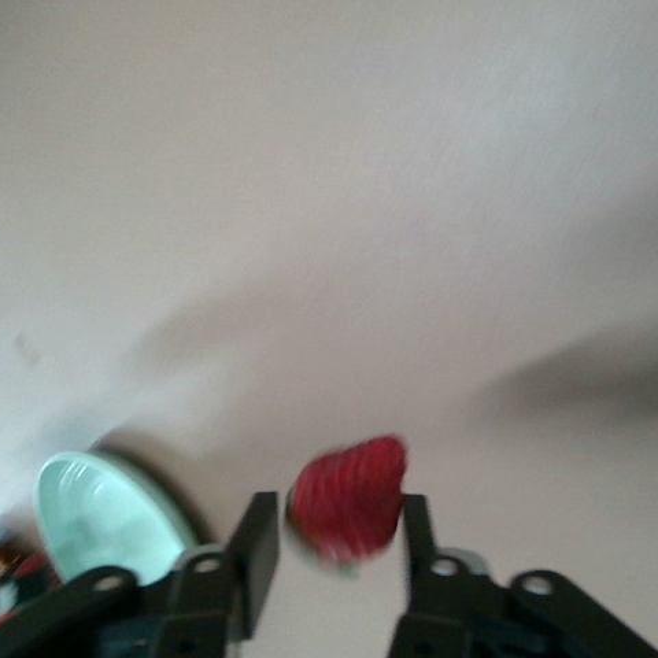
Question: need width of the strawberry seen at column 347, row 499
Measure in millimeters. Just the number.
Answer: 32

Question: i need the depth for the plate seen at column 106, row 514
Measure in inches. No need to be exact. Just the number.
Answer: 18

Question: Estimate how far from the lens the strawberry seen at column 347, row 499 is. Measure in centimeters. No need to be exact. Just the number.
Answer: 14

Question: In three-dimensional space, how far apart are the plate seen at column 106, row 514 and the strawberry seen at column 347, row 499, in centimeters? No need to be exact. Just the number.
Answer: 42

